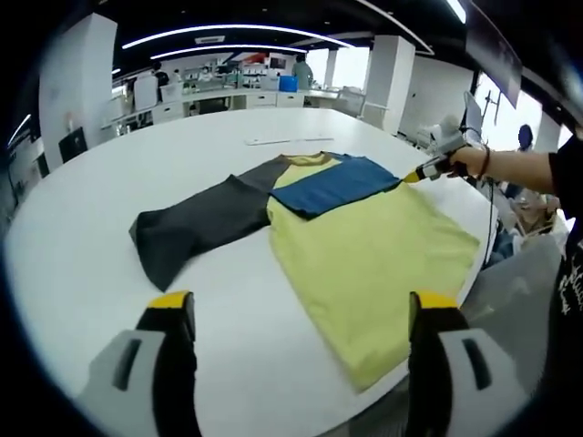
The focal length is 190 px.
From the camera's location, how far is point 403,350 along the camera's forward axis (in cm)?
14.2

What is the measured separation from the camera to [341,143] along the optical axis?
59.4 cm

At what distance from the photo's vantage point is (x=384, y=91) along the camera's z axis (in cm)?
343.4

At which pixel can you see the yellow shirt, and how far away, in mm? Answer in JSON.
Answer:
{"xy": [373, 264], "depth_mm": 231}

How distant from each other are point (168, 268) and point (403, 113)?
5.710 meters

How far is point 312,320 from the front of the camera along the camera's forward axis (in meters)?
0.171

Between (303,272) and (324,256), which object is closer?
(303,272)

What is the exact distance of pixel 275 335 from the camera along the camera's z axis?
15.5 centimetres

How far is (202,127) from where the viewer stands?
656mm

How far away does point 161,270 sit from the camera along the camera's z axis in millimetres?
180

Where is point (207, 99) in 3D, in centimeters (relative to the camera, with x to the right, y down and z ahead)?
(-155.3, -191.8, 254.2)

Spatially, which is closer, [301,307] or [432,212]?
[301,307]

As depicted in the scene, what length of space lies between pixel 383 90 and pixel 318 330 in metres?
4.821

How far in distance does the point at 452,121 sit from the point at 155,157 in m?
0.749

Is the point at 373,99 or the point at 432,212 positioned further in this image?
the point at 373,99

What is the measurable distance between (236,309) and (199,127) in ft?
2.469

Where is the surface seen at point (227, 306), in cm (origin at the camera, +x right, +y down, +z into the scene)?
(-7.4, 9.5, 17.1)

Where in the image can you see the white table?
(82, 264)

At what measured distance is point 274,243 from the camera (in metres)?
0.243
